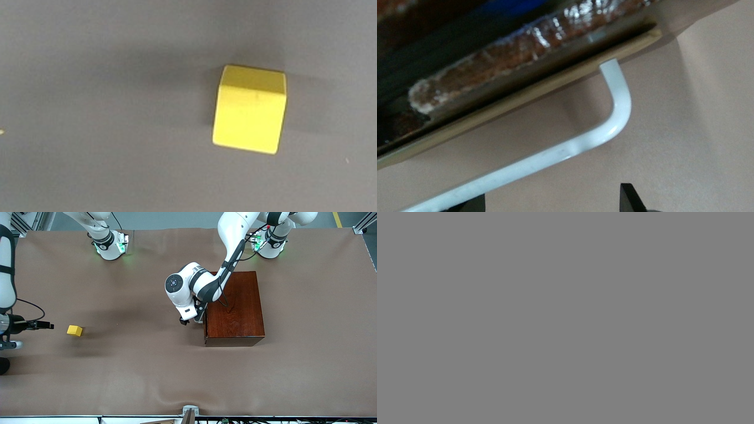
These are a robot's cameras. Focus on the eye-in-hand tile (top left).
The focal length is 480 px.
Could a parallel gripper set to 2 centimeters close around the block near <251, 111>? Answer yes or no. No.
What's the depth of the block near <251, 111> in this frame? 0.36 meters.
